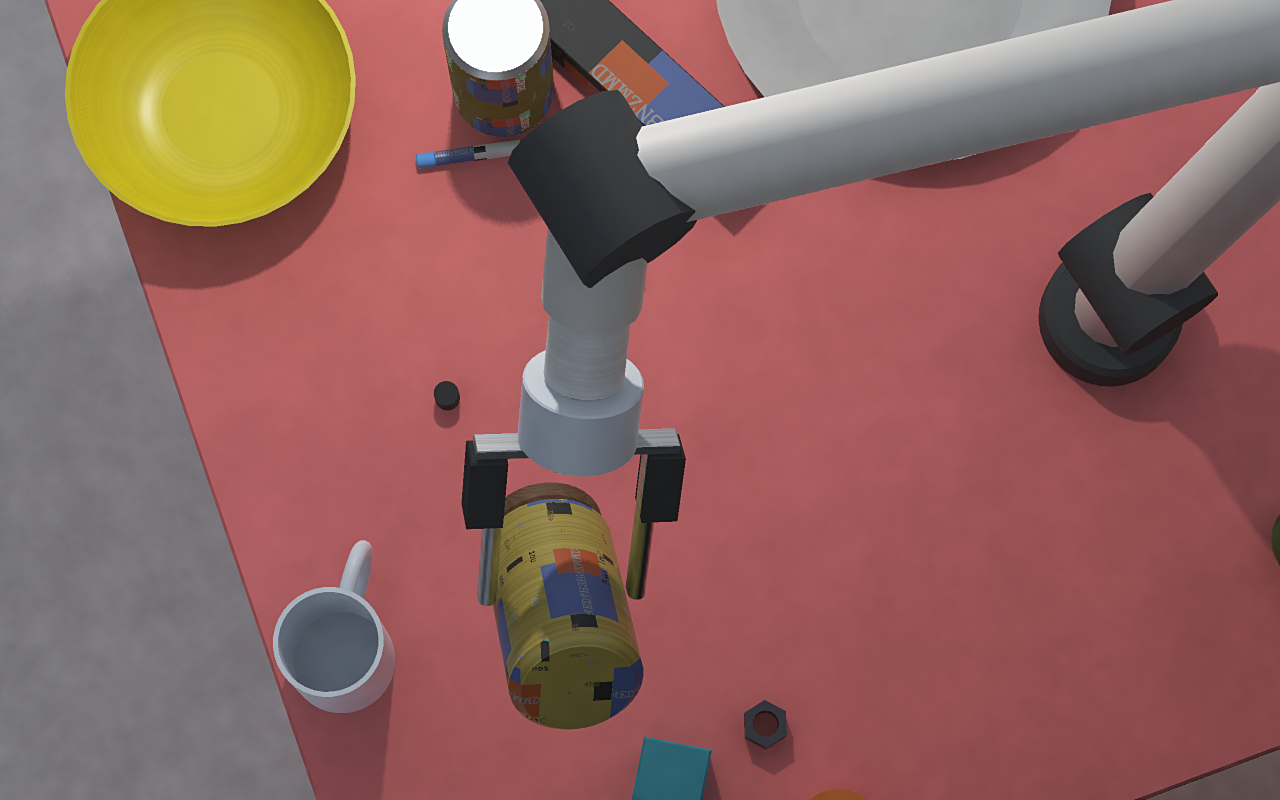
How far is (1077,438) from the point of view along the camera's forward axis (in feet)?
5.993

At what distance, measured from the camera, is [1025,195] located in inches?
73.29

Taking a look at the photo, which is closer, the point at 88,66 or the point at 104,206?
the point at 88,66

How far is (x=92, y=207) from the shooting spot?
2783mm

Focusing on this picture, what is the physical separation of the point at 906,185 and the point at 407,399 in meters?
0.353

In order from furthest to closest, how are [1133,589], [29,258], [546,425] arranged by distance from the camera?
[29,258], [1133,589], [546,425]

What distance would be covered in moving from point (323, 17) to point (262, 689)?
3.273ft

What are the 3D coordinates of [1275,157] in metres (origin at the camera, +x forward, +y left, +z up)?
(1.526, -0.339, 0.129)

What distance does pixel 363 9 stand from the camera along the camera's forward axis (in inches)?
74.29

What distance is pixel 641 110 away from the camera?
72.26 inches

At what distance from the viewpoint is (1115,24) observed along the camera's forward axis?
1.395 meters

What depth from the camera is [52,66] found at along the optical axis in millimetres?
2814

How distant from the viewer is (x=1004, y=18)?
6.179ft

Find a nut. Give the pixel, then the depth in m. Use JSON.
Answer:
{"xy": [773, 712], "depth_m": 1.774}

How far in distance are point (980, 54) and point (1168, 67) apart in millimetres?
91

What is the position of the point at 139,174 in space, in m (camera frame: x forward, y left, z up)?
(1.843, 0.322, 0.145)

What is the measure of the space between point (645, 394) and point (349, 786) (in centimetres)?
31.0

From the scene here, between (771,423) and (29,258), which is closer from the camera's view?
(771,423)

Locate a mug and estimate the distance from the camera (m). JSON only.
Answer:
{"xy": [336, 642], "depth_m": 1.792}
